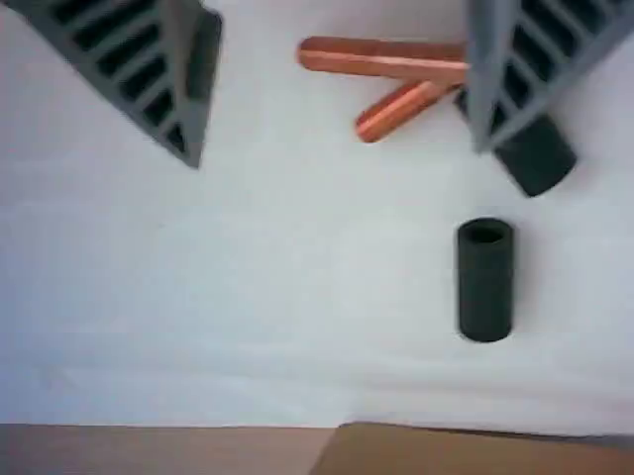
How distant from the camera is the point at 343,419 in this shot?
0.250 meters

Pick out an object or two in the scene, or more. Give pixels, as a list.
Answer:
- loose black sleeve [484,280]
